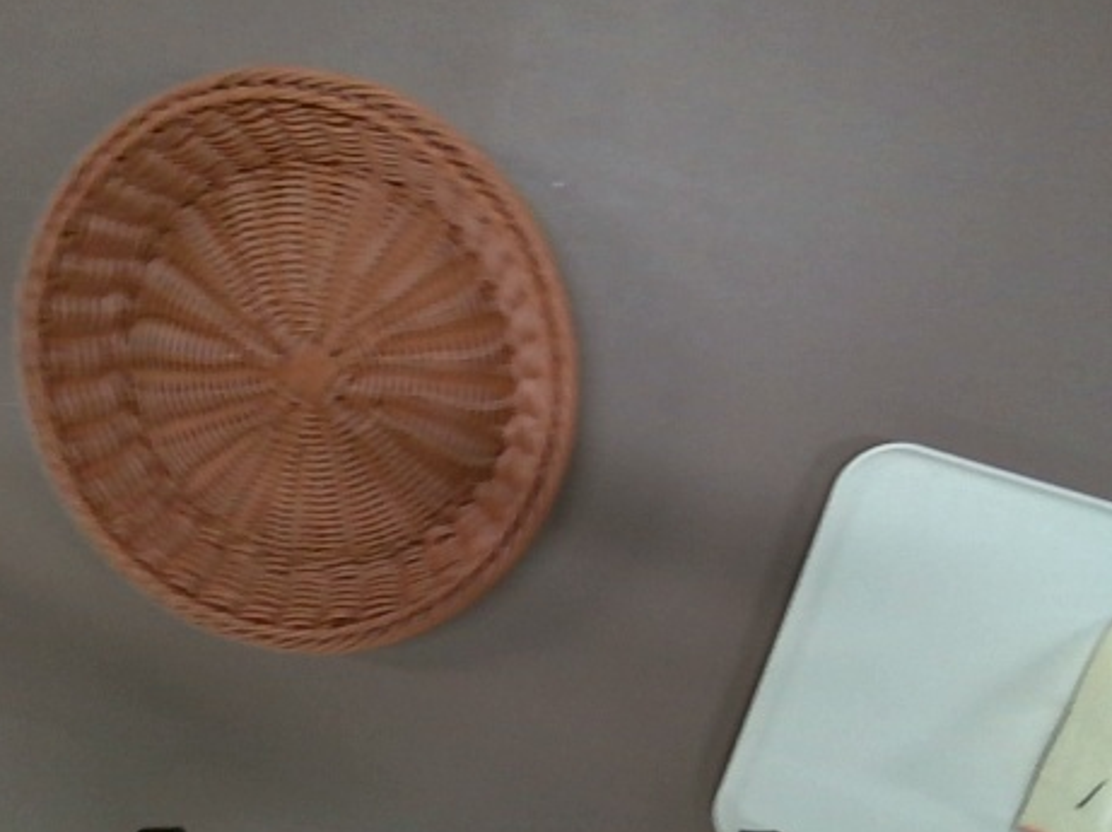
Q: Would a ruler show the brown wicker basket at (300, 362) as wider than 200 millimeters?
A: Yes.
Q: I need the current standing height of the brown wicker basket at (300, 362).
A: 60 millimeters.
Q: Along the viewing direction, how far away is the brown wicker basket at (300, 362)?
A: 514 millimeters.
